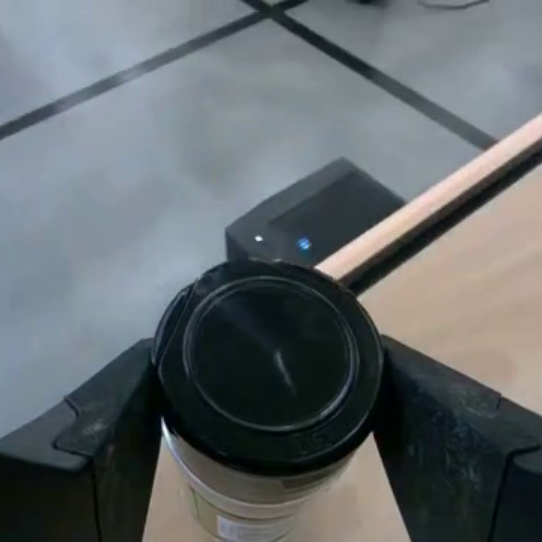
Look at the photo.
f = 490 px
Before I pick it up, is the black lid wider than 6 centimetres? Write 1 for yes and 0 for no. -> 0
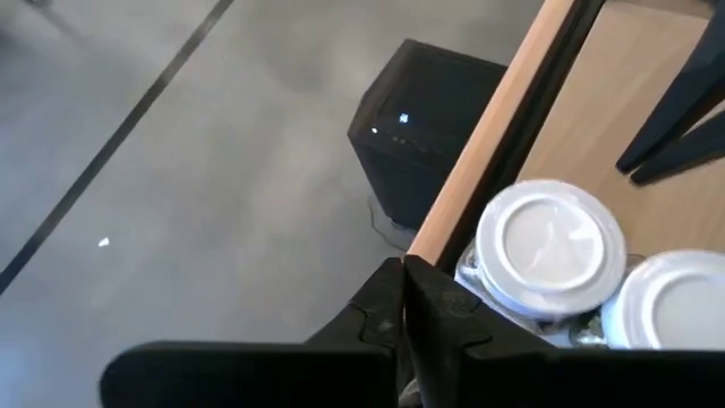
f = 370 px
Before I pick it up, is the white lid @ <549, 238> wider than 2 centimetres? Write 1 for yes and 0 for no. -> 1
